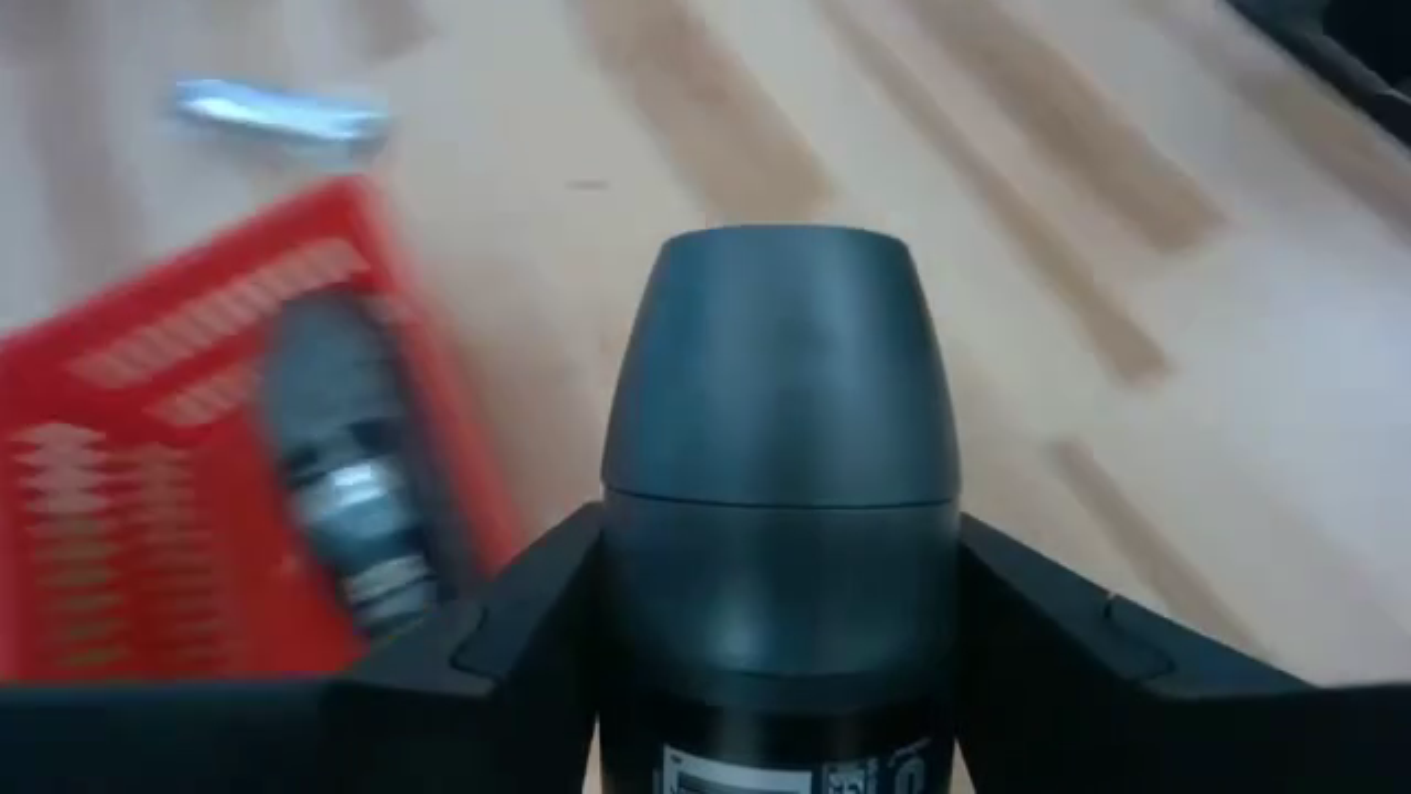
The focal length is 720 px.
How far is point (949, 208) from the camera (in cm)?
22.2
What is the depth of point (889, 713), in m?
0.075
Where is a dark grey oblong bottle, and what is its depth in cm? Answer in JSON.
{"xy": [781, 459], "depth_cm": 7.8}
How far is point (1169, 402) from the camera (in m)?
0.193
